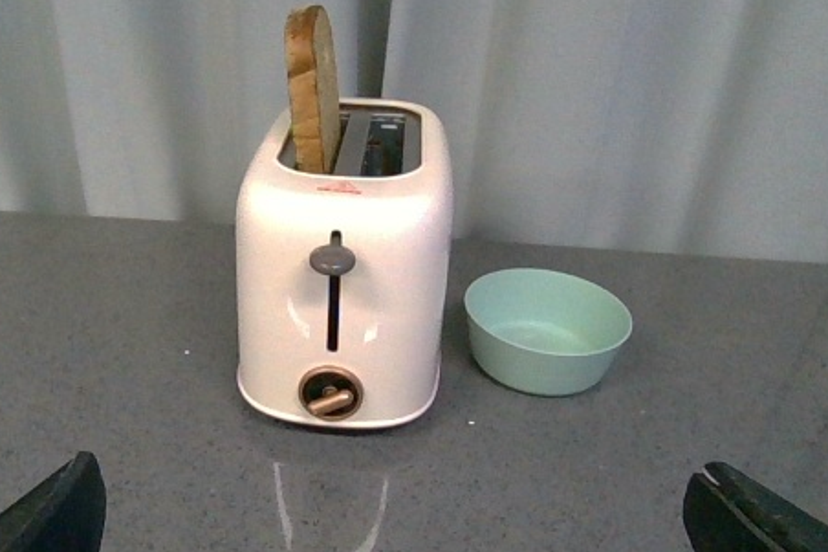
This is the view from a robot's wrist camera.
remaining gripper advance to the cream two-slot toaster: 10.7in
